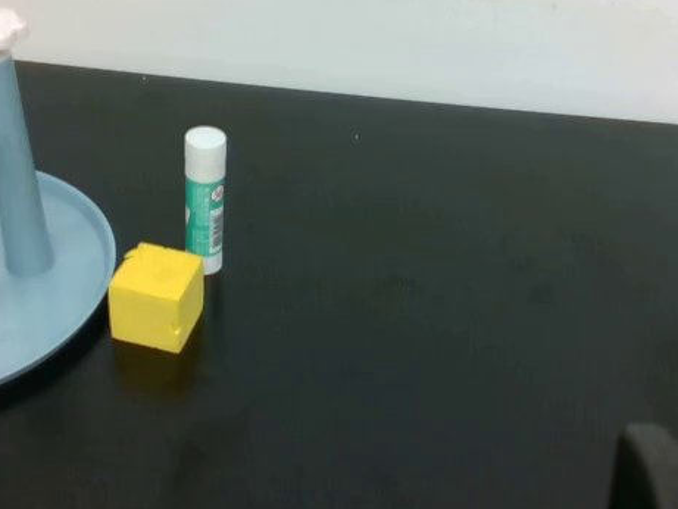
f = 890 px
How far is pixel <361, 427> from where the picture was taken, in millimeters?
361
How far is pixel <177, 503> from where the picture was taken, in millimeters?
324
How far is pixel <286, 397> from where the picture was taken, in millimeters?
368
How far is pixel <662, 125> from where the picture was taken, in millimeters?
579
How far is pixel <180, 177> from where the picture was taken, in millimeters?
476
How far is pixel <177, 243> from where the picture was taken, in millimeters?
435
